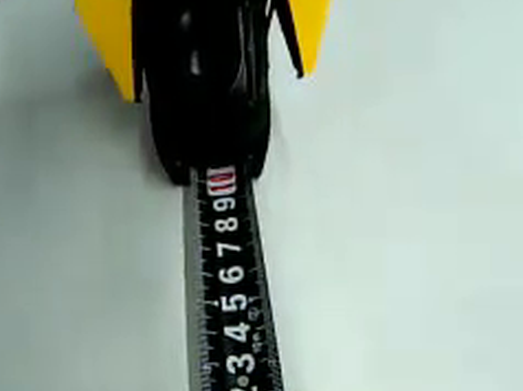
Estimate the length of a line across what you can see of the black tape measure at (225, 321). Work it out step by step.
Physical span ≈ 2.1 cm
Opposite edges: (199, 325), (269, 315)
Span in the image = √((269 − 199)² + (325 − 315)²) = 71 px
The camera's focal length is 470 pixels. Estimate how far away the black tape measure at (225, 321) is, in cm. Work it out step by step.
Distance from the camera = focal length × physical span ÷ span in the image = 470 × 2.1 ÷ 71 = 13.9 cm
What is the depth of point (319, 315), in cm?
14.9
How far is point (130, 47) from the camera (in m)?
0.160
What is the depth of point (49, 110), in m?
0.227
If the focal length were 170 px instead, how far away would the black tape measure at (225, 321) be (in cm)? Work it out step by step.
Distance from the camera = focal length × physical span ÷ span in the image = 170 × 2.1 ÷ 71 = 5.0 cm
